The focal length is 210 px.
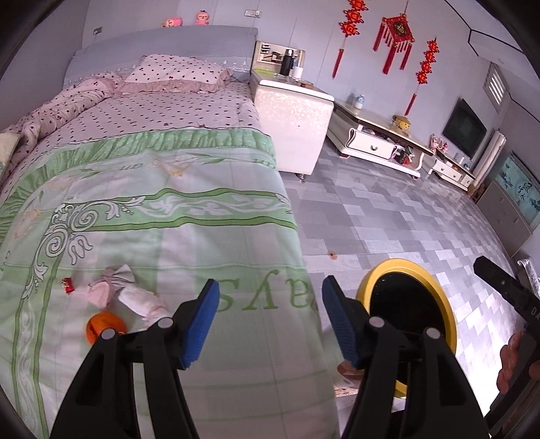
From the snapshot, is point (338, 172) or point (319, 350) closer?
point (319, 350)

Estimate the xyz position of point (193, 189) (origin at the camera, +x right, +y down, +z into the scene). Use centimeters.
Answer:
(-15.6, -8.4, 40.1)

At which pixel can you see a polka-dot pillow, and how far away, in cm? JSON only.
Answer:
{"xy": [176, 72], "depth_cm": 102.1}

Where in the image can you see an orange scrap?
(105, 326)

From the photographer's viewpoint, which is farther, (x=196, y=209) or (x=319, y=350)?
(x=196, y=209)

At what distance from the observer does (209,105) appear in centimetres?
86.9

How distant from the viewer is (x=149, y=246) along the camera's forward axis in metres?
0.300

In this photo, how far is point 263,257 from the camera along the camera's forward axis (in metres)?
0.322

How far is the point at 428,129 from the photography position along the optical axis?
2.246 metres

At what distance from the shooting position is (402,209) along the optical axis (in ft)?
4.920

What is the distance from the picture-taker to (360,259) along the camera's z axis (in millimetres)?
1011

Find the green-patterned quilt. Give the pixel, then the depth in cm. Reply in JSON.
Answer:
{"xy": [168, 209], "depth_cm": 35.5}

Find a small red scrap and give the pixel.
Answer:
(68, 285)

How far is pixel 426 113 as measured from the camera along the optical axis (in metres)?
2.039

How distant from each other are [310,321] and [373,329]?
0.744 feet

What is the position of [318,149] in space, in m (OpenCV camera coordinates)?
(0.301, -0.506, 1.211)

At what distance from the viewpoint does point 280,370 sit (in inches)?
8.40

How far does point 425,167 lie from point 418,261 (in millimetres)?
2485

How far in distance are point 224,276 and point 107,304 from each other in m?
0.179

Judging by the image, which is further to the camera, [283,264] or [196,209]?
[196,209]

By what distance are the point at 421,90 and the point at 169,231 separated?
329.7 cm
